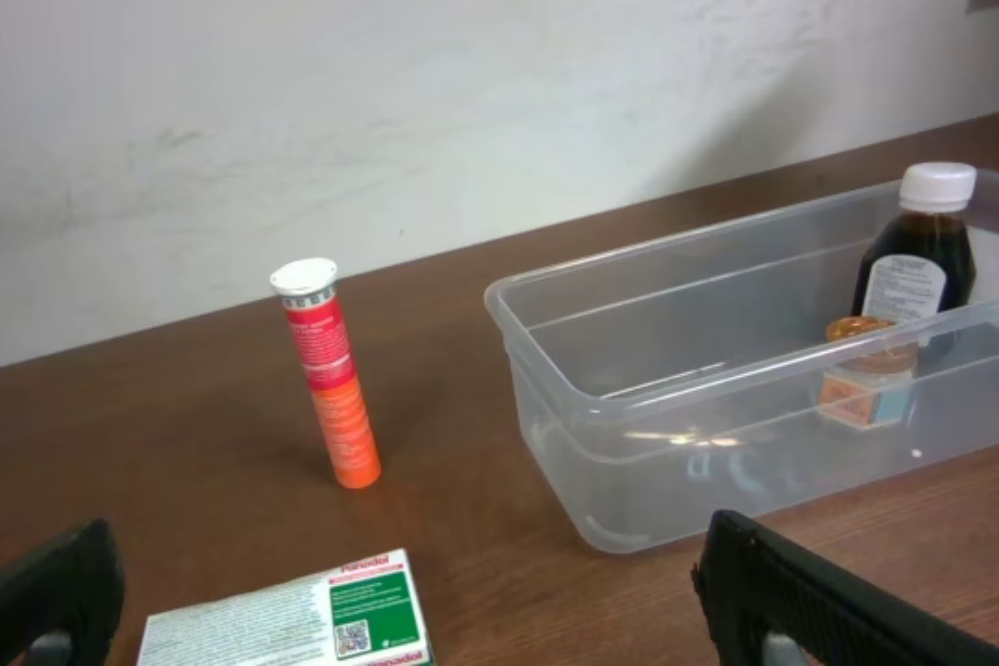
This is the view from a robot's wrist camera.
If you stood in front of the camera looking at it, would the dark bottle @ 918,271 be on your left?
Yes.
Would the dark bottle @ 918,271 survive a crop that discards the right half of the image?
No.
